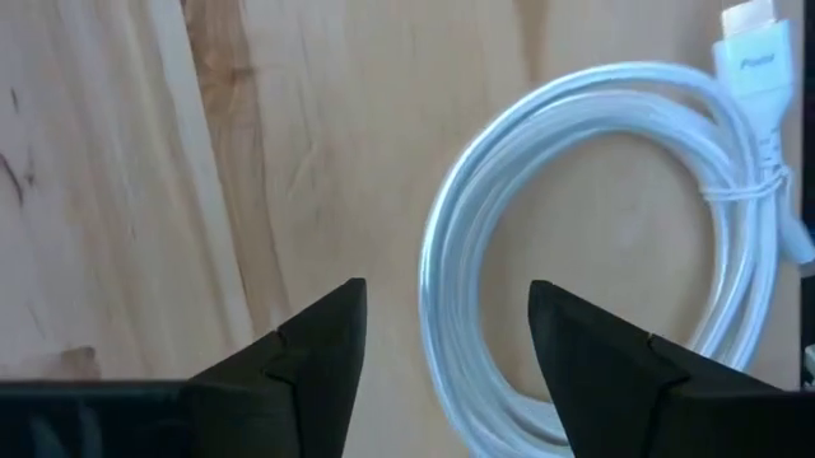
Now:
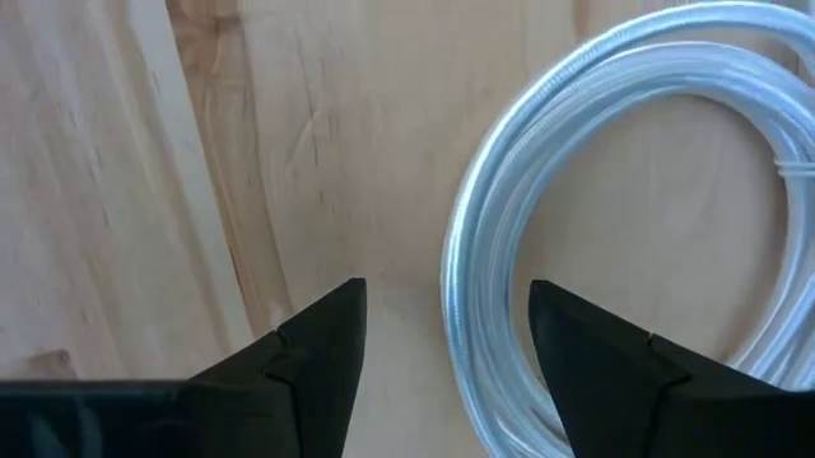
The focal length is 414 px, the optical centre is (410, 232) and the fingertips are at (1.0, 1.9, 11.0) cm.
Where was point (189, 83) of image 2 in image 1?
[208, 120]
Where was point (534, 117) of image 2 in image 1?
[490, 151]
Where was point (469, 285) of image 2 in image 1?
[440, 289]
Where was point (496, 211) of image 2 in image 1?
[464, 225]
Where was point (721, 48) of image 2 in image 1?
[643, 97]
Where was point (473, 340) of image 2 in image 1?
[444, 340]
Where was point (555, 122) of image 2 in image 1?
[511, 155]
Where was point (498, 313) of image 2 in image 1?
[466, 316]
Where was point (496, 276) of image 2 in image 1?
[463, 284]
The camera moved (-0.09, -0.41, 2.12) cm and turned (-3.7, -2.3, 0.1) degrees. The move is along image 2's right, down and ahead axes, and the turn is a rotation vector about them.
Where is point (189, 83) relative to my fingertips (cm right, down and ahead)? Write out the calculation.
In image 1: (208, 120)
Lens distortion: small
With the camera's turn undone = (208, 120) rotated by (3.7, 2.3, -0.1) degrees = (224, 93)
Shift in x = 224 - 189 = 35 px
Pixels from centre = 224 - 410 = -186 px
Depth = (focal length × move right - pixels from centre × move ahead) / shift = (414 × (-0.09) - (-186) × 2.12) / 35 = (-37.26 - (-394.32)) / 35 = 357.06 / 35 = 10.2 cm
Right of the camera = (x - centre x) × depth / focal length = (189 - 410) × 10.2 / 414 = -5.4 cm
Down from the camera = (y - centre y) × depth / focal length = (83 - 232) × 10.2 / 414 = -3.7 cm
Offset = (right, down, depth) - fingertips = (-5.4, -3.7, 10.2) - (1.0, 1.9, 11.0) = (-6.4, -5.6, -0.8) cm
Between the fingers? no
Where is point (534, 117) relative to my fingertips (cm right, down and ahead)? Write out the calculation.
In image 1: (490, 151)
Lens distortion: small
With the camera's turn undone = (490, 151) rotated by (3.7, 2.3, -0.1) degrees = (509, 122)
Shift in x = 509 - 534 = -25 px
Pixels from centre = 509 - 410 = 99 px
Depth = (focal length × move right - pixels from centre × move ahead) / shift = (414 × (-0.09) - 99 × 2.12) / (-25) = (-37.26 - 209.88) / (-25) = -247.14 / (-25) = 9.9 cm
Right of the camera = (x - centre x) × depth / focal length = (534 - 410) × 9.9 / 414 = 3.0 cm
Down from the camera = (y - centre y) × depth / focal length = (117 - 232) × 9.9 / 414 = -2.8 cm
Offset = (right, down, depth) - fingertips = (3.0, -2.8, 9.9) - (1.0, 1.9, 11.0) = (2.0, -4.7, -1.1) cm
Between the fingers? no
